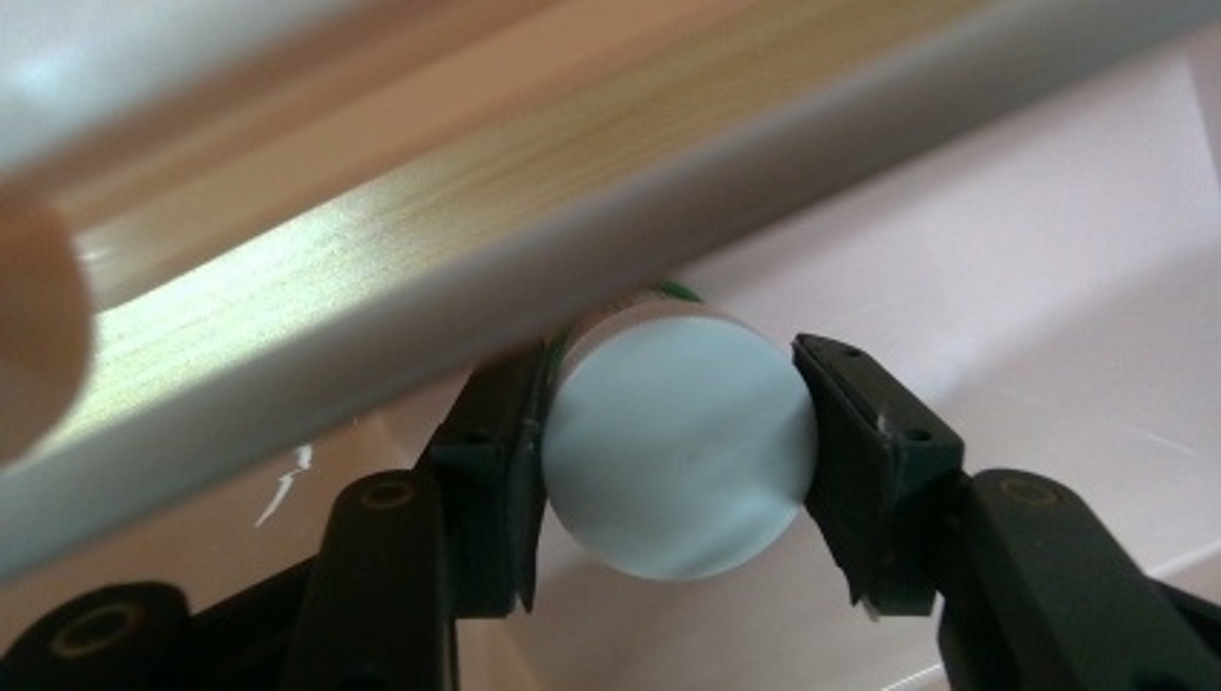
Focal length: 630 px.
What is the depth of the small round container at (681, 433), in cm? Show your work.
True size ≈ 4.0 cm
Opposite edges: (554, 380), (799, 509)
Size in the image = √((799 - 554)² + (509 - 380)²) = 277 px
Distance = focal length · true size / size in the image = 630 · 4.0 / 277 = 9.1 cm
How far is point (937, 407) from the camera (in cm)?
15.5
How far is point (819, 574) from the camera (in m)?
0.16
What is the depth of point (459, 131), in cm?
12.8
